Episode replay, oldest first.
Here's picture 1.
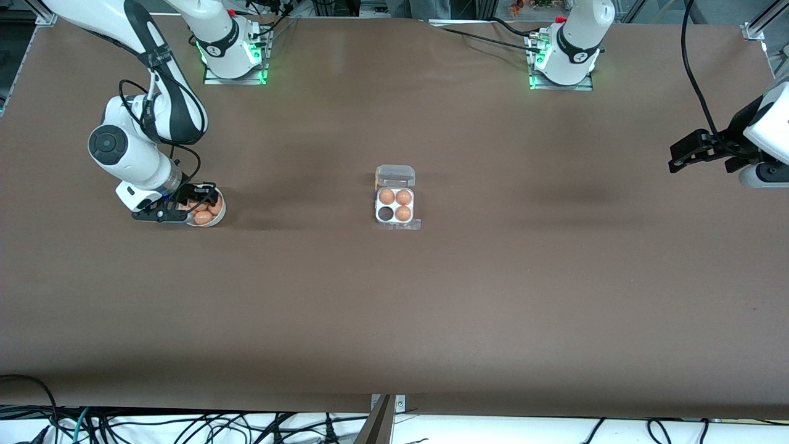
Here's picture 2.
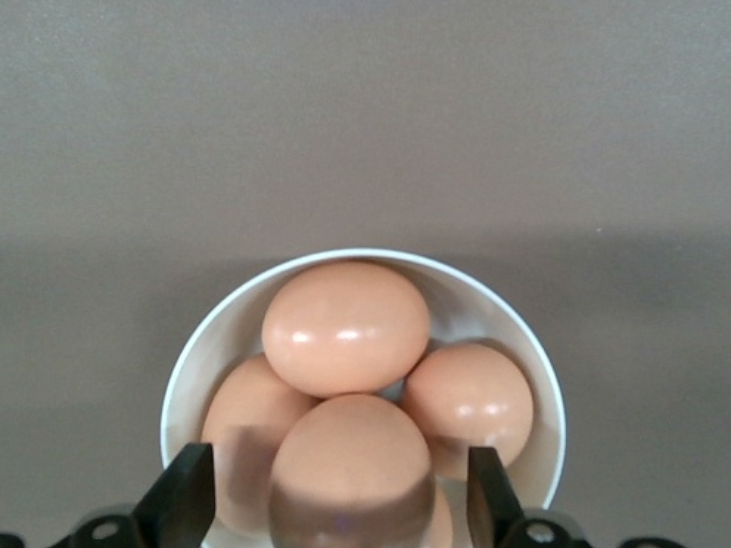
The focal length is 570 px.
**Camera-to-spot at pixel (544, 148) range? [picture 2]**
0.195 m

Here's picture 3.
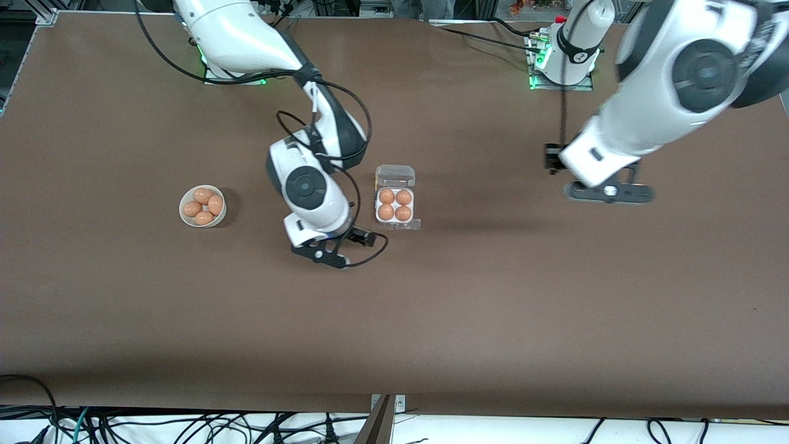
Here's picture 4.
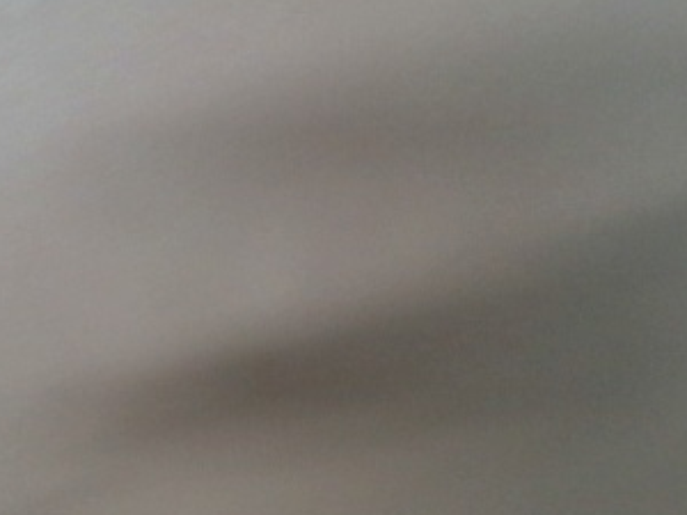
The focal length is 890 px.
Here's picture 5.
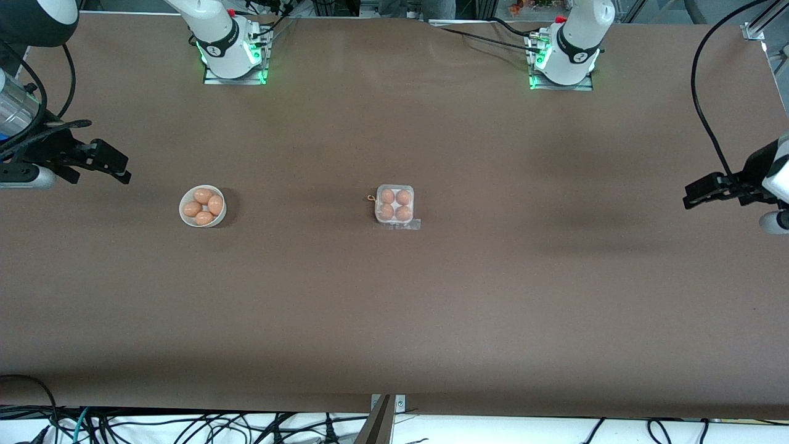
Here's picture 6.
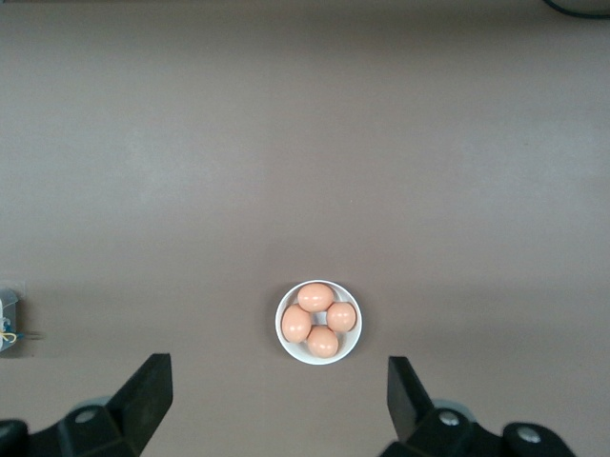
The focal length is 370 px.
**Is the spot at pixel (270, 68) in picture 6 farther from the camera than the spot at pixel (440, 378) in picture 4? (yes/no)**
Yes

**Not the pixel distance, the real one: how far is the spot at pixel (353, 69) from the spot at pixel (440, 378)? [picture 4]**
0.093 m

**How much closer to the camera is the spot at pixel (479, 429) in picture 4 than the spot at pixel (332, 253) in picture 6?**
0.279 m

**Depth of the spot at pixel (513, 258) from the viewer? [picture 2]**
0.204 m

